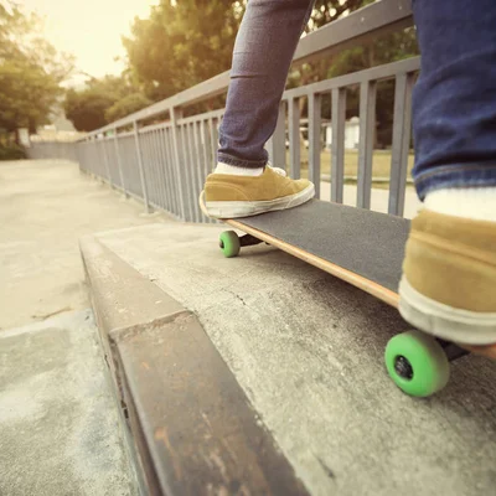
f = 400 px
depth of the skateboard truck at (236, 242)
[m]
The skateboard truck at (236, 242) has a depth from the camera of 0.784 metres.
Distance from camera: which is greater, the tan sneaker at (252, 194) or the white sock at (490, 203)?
Of the tan sneaker at (252, 194) and the white sock at (490, 203), the camera is farther from the tan sneaker.
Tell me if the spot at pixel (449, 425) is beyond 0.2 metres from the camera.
Yes.
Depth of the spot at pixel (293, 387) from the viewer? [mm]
From the lens, the spot at pixel (293, 387) is about 444 millimetres away.
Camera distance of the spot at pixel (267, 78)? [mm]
The spot at pixel (267, 78) sits 689 millimetres from the camera.
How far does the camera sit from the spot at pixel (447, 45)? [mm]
The spot at pixel (447, 45) lies at roughly 370 millimetres from the camera.
